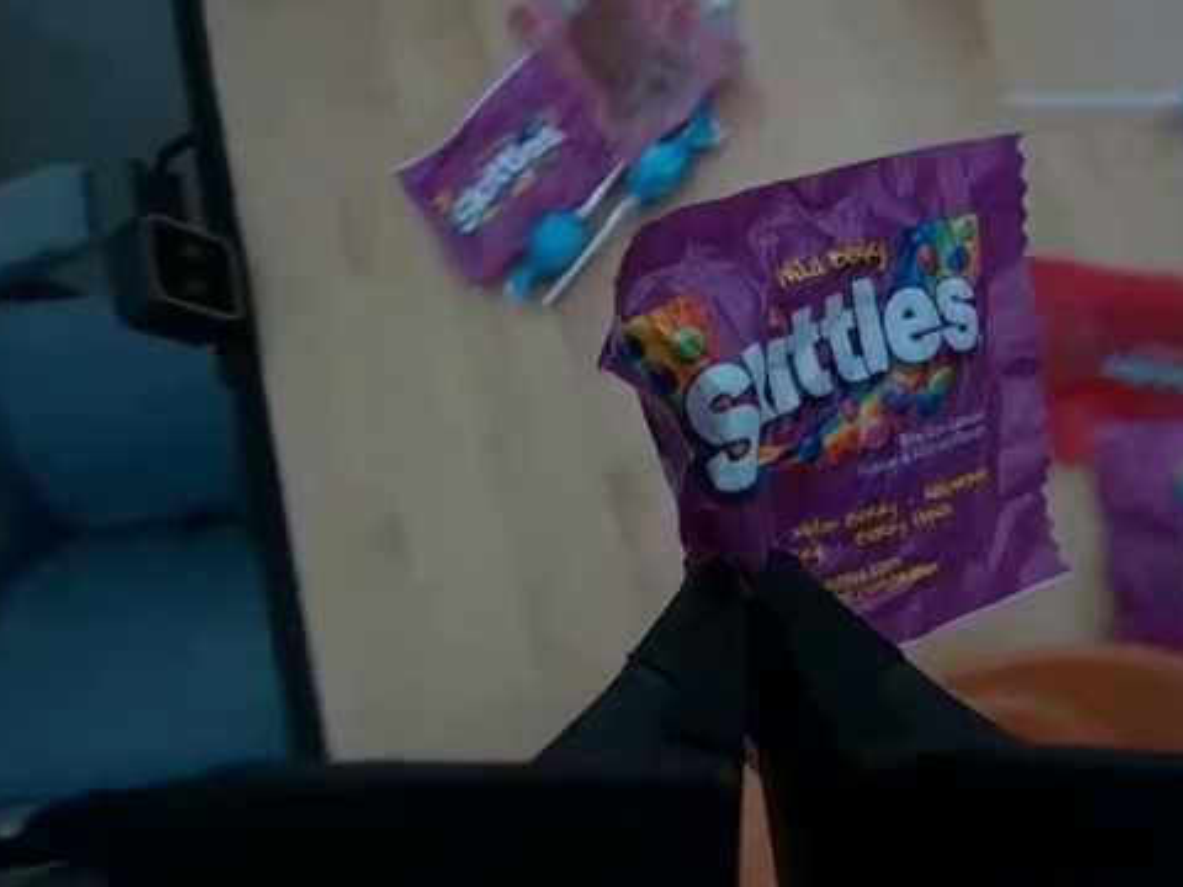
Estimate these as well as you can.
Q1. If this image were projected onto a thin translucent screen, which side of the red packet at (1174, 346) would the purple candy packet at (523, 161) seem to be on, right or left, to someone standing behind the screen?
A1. Right

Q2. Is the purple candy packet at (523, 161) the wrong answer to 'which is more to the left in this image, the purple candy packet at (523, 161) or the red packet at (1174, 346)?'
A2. No

